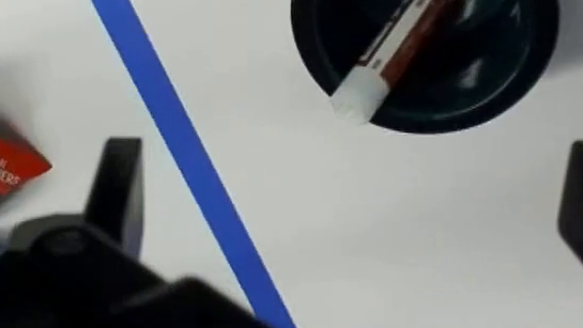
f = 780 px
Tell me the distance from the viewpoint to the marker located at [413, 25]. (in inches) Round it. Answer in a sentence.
The z-distance from the camera to the marker located at [413, 25] is 13 inches.
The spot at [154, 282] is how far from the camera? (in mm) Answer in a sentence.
Measured from the camera, the spot at [154, 282] is 105 millimetres away.
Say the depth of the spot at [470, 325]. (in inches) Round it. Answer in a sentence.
The distance from the camera to the spot at [470, 325] is 20 inches.
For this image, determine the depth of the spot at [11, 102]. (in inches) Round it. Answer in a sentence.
The spot at [11, 102] is at a depth of 20 inches.
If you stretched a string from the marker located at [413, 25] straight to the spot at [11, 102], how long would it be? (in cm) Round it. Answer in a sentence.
The marker located at [413, 25] and the spot at [11, 102] are 29 centimetres apart.
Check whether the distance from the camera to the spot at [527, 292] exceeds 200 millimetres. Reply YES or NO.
YES
